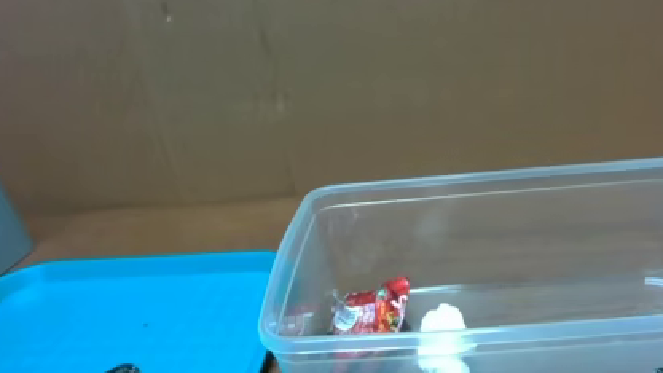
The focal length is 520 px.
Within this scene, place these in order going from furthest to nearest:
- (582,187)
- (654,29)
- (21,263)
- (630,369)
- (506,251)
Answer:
(21,263) → (654,29) → (506,251) → (582,187) → (630,369)

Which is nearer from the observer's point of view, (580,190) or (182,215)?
(580,190)

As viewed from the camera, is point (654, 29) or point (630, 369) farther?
point (654, 29)

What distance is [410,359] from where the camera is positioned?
0.248 meters

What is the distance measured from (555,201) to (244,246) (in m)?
0.319

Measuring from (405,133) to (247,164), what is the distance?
7.79 inches

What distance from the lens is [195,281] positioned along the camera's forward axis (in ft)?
1.646

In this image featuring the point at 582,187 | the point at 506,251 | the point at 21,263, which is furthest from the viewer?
the point at 21,263

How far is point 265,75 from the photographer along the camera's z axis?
1.978 ft

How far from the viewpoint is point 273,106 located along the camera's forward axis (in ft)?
2.026

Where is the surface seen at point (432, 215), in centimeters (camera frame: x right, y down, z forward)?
(8.2, 2.4, 40.7)

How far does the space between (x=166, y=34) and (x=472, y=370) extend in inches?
19.72

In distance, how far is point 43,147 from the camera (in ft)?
2.232

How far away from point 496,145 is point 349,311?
314 mm

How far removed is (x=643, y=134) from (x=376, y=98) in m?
0.316

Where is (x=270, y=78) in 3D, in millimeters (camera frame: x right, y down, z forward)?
(-67, -122, 604)

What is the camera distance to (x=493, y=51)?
0.557m

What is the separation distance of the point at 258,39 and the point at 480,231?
332 mm

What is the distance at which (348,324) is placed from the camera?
14.87 inches

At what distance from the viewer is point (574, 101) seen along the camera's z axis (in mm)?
566

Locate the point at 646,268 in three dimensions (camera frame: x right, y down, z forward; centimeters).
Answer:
(26.4, 6.9, 40.3)

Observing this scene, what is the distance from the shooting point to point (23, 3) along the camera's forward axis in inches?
23.93

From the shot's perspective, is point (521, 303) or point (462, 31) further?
point (462, 31)
